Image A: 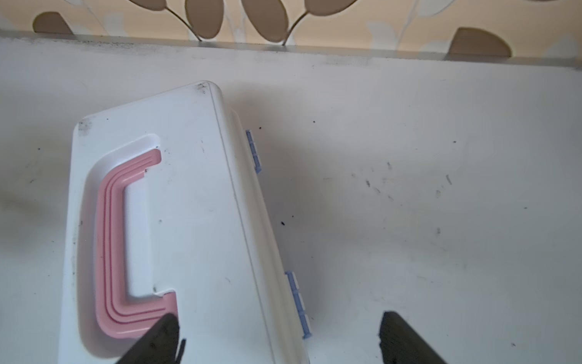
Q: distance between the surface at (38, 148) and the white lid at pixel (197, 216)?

372 millimetres.

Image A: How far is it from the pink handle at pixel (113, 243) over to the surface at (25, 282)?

222 millimetres.

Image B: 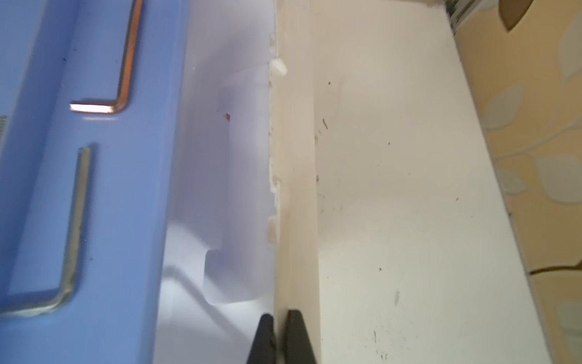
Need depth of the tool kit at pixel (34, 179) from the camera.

115 millimetres.

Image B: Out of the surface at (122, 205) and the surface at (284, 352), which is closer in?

The surface at (284, 352).

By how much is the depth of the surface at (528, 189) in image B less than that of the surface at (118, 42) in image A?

93 millimetres.

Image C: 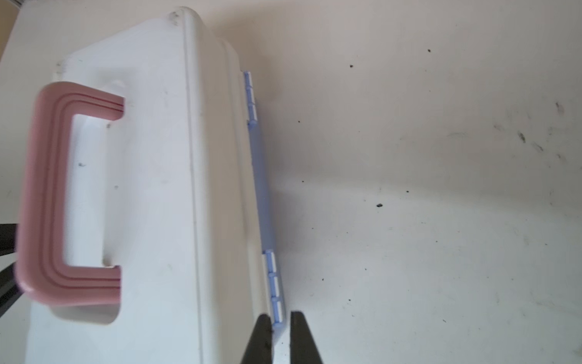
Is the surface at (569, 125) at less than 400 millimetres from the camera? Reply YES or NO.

YES.

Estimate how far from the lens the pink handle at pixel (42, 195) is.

133 millimetres.

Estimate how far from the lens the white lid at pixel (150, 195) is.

158 millimetres.

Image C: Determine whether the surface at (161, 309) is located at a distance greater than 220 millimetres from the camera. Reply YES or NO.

NO.

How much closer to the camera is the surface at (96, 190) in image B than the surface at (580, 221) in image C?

92 millimetres.

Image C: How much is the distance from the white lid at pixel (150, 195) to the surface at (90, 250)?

52 millimetres.

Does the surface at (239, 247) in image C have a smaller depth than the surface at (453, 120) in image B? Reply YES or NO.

YES.

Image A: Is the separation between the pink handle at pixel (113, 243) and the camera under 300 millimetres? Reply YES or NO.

YES.

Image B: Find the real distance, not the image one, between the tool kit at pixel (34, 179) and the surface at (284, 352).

134 millimetres.

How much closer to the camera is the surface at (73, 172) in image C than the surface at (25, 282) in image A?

113 millimetres.

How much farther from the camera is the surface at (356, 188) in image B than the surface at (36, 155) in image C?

164 millimetres.

